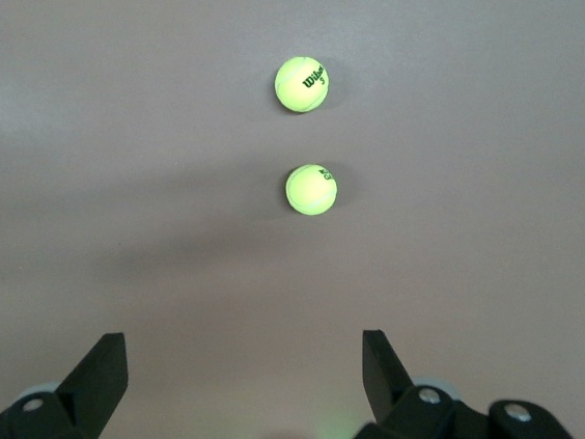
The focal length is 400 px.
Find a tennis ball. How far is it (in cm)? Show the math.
Position in the image: (302, 78)
Edges: (301, 57), (301, 111)
Size in pixels = 111 - 57 = 54 px
Physical size: about 6.5 cm
Depth = focal length * physical size / size in pixels = 400 * 6.5 / 54 = 48.1 cm
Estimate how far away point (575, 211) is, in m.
0.576
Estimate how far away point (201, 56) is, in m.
0.539
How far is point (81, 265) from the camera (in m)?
0.603
